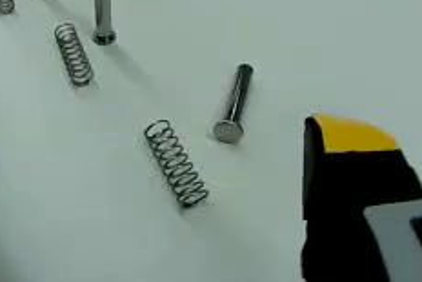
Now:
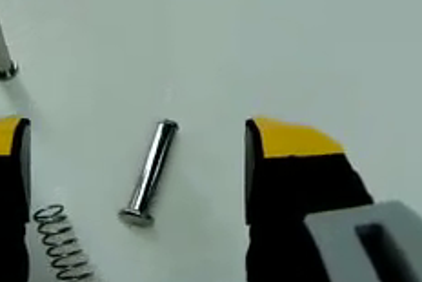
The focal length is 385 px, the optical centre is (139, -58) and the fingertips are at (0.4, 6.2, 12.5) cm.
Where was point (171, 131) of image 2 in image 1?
[248, 72]
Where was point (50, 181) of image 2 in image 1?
[155, 108]
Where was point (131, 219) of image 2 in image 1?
[224, 131]
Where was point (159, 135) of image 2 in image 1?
[239, 73]
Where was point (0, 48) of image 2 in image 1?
[106, 16]
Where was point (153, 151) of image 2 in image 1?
[236, 83]
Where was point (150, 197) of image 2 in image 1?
[238, 113]
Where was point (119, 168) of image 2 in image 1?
[210, 94]
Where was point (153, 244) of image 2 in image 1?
[243, 152]
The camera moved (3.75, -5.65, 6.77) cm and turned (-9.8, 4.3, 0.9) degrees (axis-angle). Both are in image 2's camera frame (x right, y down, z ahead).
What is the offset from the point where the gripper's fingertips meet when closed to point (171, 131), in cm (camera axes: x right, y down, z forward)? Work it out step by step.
In image 1: (248, 72)
Lens distortion: significant, but it mostly cancels in the depth
Corrected for the turn = (248, 72) rotated by (9.8, -4.3, -0.9) degrees = (215, -1)
Shift in y = -1 - 131 = -132 px
Pixels from centre = -1 - (-58) = 57 px
Depth = (focal length * move down - pixels from centre * move ahead) / shift = (385 * (-5.65) - 57 * 6.77) / (-132) = (-2175.25 - 385.89) / (-132) = -2561.14 / (-132) = 19.4 cm
Right of the camera: about 1.8 cm
Down from the camera: about 10.4 cm
Offset = (right, down, depth) - fingertips = (1.8, 10.4, 19.4) - (0.4, 6.2, 12.5) = (1.4, 4.2, 6.9) cm
Between the fingers? no
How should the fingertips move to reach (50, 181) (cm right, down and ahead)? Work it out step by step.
In image 1: (155, 108)
Lens distortion: too large to triangulate
Depth: about 16.1 cm
Right of the camera: about -4.4 cm
Down from the camera: about 11.9 cm
Offset = (right, down, depth) - fingertips = (-4.4, 11.9, 16.1) - (0.4, 6.2, 12.5) = (-4.8, 5.7, 3.6) cm
Between the fingers? no
